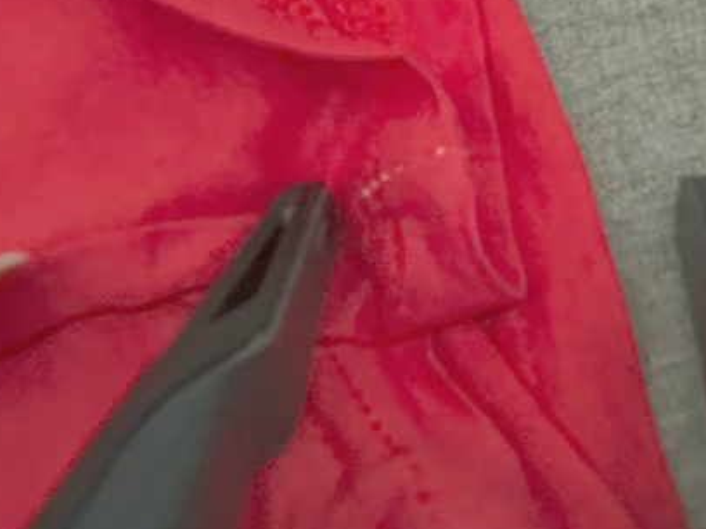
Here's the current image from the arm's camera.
What's the distance to the spot at pixel <622, 6> from the camera position (inches)? Just the number.

4.2

What's the distance to the spot at pixel <352, 308> from the camera position (inches)? Just the number.

4.0

What's the distance to the spot at pixel <66, 334> from the camera position (inches)? Just the number.

4.4

What's the distance to the spot at pixel <656, 75> from the camera position (inches)? Just the number.

4.0

What's the distance to the spot at pixel <667, 356> from the camera position (inches)? Just the number.

3.7

